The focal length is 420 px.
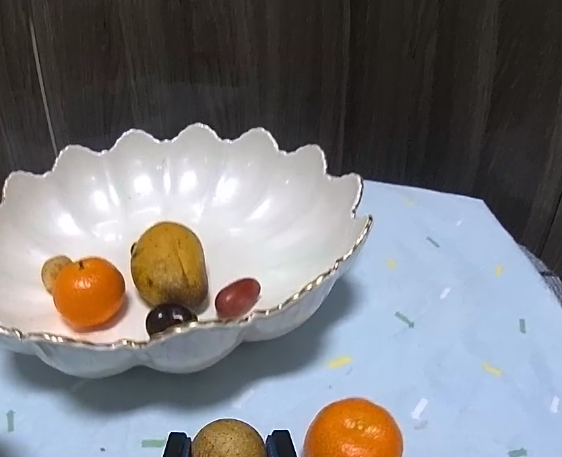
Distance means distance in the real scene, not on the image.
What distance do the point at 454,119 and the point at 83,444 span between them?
50.1 centimetres

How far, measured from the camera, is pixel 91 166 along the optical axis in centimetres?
35.2

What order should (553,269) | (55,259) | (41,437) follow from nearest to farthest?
1. (41,437)
2. (55,259)
3. (553,269)

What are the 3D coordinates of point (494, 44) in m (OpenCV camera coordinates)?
(0.236, -0.218, 0.388)

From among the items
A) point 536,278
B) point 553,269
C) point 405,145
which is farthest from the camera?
point 405,145

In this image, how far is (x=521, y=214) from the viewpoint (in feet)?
1.358

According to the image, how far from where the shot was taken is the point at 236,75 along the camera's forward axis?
556 millimetres

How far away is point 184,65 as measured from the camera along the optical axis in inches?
20.25

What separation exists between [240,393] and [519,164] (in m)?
0.384

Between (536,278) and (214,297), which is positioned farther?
(536,278)

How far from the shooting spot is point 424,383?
215 millimetres

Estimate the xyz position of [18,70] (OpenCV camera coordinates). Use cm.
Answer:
(-29.8, -21.3, 40.7)

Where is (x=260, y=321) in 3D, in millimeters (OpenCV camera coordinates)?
(-9, 41, 182)

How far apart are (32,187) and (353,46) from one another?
503 millimetres

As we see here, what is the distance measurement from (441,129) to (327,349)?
0.375m

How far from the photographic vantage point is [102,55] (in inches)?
17.93

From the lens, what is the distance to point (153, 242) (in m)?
0.256

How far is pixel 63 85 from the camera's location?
1.463 ft

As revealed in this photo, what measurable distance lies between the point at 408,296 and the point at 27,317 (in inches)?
10.20

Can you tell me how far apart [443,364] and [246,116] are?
460 mm

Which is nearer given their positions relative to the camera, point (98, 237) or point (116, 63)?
point (98, 237)

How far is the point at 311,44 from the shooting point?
0.585 meters

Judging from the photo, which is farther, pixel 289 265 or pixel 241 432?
pixel 289 265
